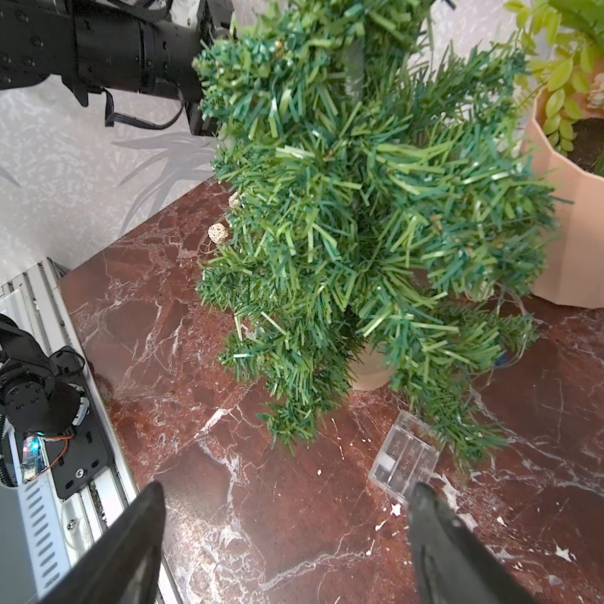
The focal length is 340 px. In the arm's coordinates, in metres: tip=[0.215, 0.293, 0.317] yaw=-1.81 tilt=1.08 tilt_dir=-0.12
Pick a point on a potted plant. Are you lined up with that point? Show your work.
Potted plant: pixel (378, 237)
Where the gripper would land, going straight down: (347, 538)
Gap right in the image ≈ 0.041 m
Gap up in the image ≈ 0.117 m
Image right, in the arm's axes = (cos(yaw), sin(yaw)) = (cos(-1.81), sin(-1.81)) = (-0.237, -0.972)
Image up, in the arm's axes = (-sin(yaw), cos(yaw)) = (0.972, -0.237)
Move = gap right × image right + gap up × image up = 0.041 × (-0.237, -0.972) + 0.117 × (0.972, -0.237) = (0.104, -0.068) m
New position = tip + move = (0.215, 0.293) + (0.104, -0.068) = (0.319, 0.225) m
Length of the move = √(0.104² + (-0.068)²) = 0.124 m
Lined up (within 0.02 m)? 0.124 ≥ 0.02, so no
